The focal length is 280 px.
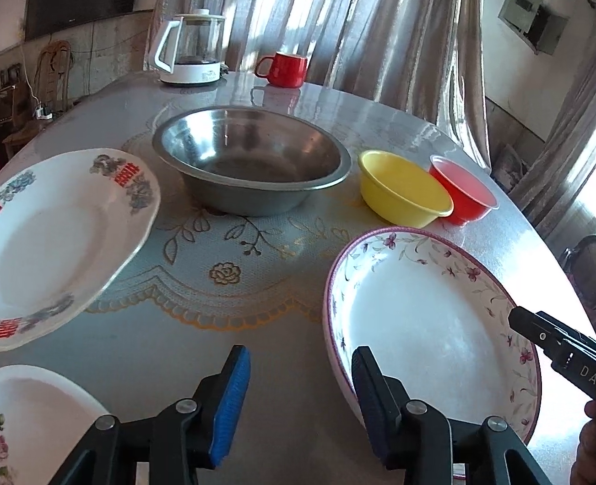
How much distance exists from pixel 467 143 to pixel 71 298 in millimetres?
2155

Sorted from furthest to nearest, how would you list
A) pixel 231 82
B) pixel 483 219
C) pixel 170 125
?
pixel 231 82
pixel 483 219
pixel 170 125

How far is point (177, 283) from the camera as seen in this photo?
17.0 centimetres

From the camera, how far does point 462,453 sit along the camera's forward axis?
0.053 metres

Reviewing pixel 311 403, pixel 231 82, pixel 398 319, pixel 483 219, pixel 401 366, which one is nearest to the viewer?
pixel 311 403

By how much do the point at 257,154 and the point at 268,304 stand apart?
6.39 inches

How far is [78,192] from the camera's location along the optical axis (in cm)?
18.8

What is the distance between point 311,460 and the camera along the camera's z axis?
112mm

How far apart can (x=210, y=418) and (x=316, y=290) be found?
13.6 centimetres

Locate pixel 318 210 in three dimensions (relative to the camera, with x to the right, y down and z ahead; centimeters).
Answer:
(2.0, -3.0, 26.5)

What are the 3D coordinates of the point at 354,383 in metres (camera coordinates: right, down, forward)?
(0.022, 0.053, 0.097)

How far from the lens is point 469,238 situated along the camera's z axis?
318 mm

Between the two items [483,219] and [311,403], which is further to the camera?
[483,219]

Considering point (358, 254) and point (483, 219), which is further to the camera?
point (483, 219)

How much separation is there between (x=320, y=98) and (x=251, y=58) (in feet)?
4.087

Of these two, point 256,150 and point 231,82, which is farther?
point 231,82

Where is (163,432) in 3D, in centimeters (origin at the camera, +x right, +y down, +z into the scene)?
(-3.7, 4.9, 5.6)

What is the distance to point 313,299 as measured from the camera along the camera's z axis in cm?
18.9

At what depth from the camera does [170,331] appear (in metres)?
0.146

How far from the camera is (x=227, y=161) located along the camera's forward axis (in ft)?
0.873

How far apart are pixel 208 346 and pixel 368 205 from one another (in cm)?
20.3

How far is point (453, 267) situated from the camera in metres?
0.221

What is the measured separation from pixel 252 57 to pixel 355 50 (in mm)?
640
